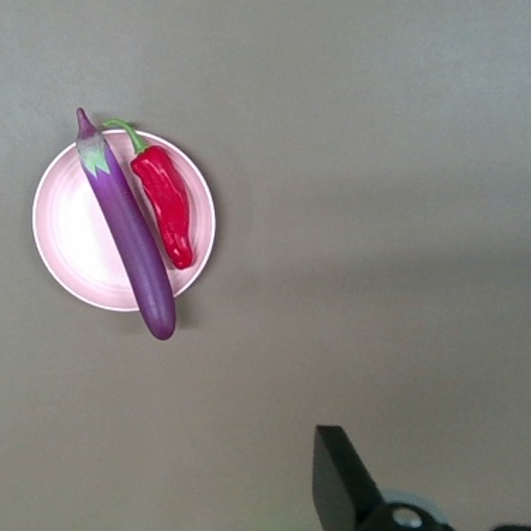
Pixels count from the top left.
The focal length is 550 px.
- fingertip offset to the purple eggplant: left: 5 cm / up: 4 cm / forward: 40 cm
